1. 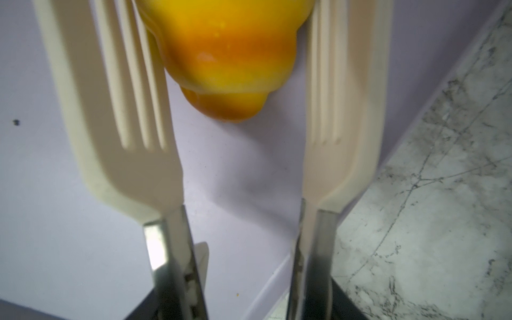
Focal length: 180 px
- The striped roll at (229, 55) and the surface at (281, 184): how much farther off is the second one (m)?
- 0.058 m
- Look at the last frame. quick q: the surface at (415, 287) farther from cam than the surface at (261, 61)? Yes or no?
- Yes
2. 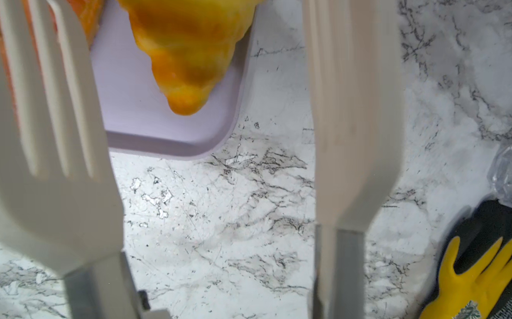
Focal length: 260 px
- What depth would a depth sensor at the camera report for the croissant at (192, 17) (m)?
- 0.123 m
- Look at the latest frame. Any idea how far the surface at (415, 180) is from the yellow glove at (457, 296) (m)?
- 0.128 m
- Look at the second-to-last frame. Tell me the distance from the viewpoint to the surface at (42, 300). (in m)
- 0.135 m
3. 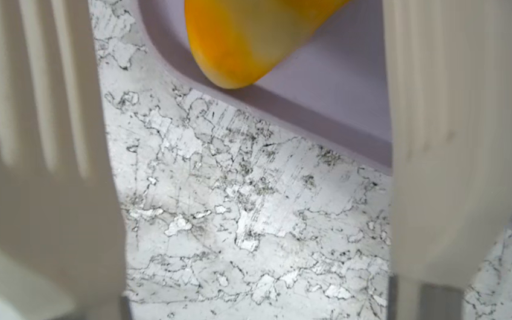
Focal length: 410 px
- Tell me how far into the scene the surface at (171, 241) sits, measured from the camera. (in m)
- 0.194 m
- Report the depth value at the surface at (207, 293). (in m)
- 0.197 m
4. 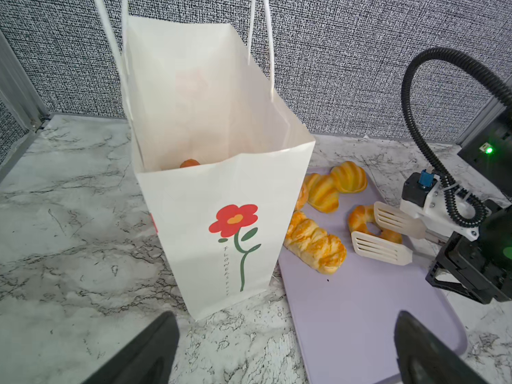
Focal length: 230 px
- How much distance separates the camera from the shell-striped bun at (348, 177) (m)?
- 0.464 m
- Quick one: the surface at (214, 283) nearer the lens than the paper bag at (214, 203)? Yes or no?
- No
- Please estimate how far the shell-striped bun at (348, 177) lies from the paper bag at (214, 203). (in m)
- 0.381 m
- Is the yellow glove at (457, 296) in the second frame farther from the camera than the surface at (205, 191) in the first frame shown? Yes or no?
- Yes
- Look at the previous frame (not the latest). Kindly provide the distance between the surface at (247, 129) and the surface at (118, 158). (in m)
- 0.061 m
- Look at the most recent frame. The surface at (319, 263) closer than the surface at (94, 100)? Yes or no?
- Yes
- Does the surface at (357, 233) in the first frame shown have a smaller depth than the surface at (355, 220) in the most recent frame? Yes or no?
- Yes
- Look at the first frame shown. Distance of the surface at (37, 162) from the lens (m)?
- 0.104 m
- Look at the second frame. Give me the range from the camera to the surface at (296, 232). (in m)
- 0.236 m
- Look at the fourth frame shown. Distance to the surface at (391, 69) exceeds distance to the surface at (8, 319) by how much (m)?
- 0.235 m
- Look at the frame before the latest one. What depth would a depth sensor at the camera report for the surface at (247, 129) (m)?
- 0.177 m
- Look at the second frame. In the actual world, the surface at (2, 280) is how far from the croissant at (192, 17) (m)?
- 0.214 m
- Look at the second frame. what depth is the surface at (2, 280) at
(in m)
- 0.171 m
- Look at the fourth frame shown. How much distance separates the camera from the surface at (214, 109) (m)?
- 0.333 m
